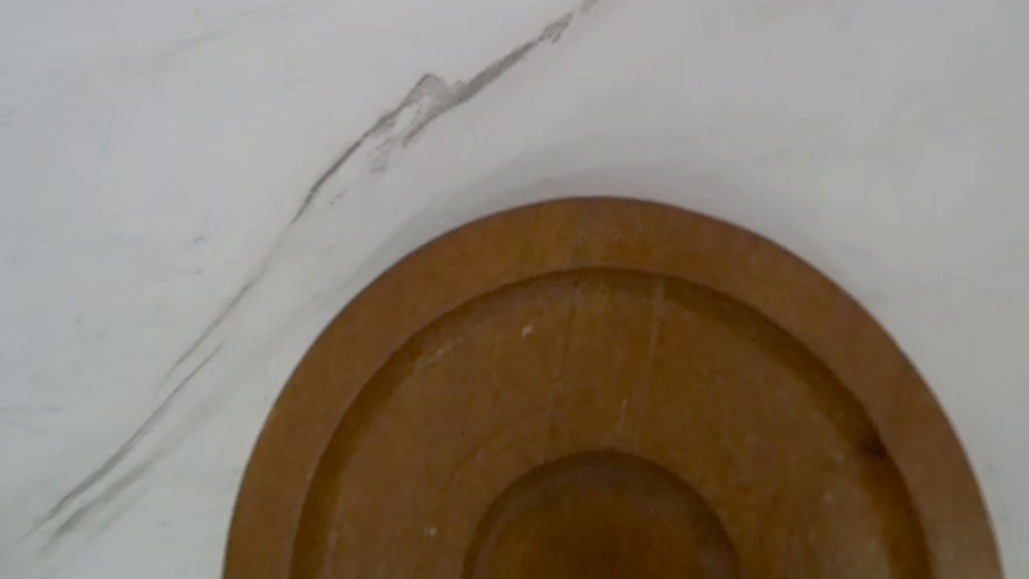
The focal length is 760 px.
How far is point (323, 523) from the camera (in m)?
0.111
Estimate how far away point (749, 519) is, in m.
0.107
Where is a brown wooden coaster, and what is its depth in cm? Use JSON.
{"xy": [600, 424], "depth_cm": 11.0}
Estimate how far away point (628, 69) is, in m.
0.120
